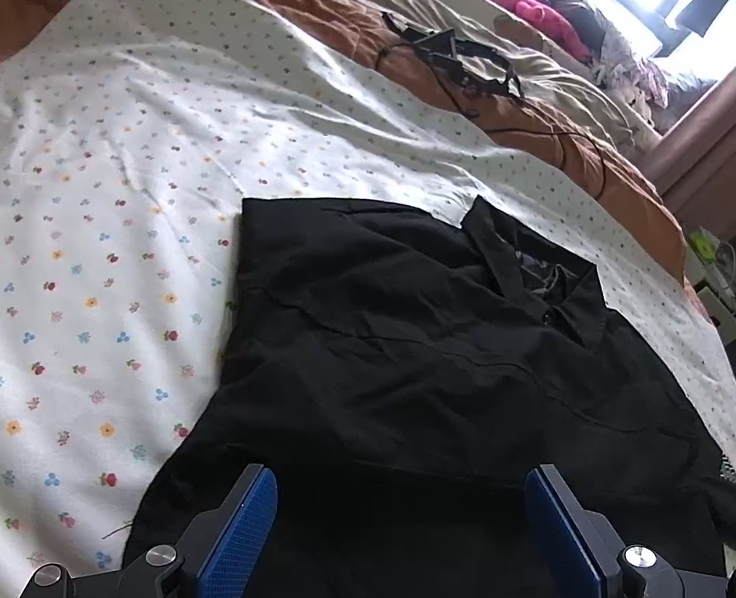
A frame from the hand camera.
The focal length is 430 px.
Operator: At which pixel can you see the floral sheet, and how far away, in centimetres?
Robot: 48,264, 20cm
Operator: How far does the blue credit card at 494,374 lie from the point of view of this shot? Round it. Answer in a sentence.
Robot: I don't see the blue credit card anywhere in the frame.
